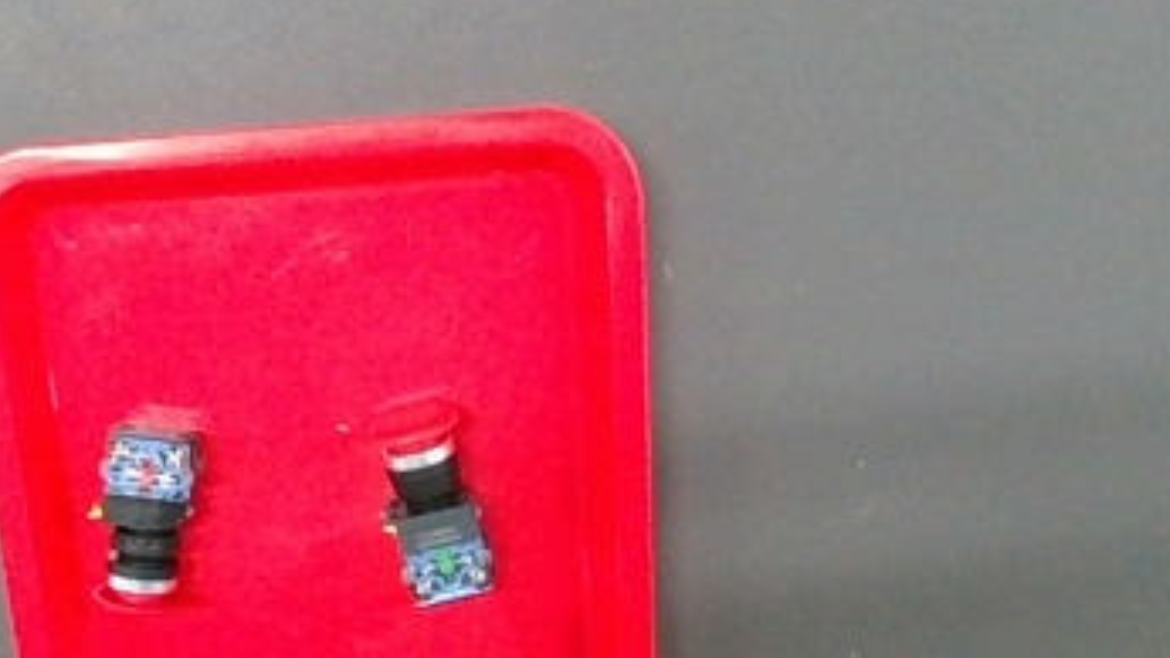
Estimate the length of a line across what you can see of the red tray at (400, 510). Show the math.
Actual size ≈ 26.4 cm
Opposite edges: (1, 536), (648, 495)
Size in pixels = √((648 - 1)² + (536 - 495)²) = 648 px
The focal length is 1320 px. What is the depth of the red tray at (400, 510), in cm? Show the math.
Depth = focal length × actual size / size in pixels = 1320 × 26.4 / 648 = 53.8 cm
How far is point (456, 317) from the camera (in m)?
0.534
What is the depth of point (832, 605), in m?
0.569
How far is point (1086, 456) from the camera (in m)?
0.549
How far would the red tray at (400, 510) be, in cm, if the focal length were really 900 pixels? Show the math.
Depth = focal length × actual size / size in pixels = 900 × 26.4 / 648 = 36.7 cm
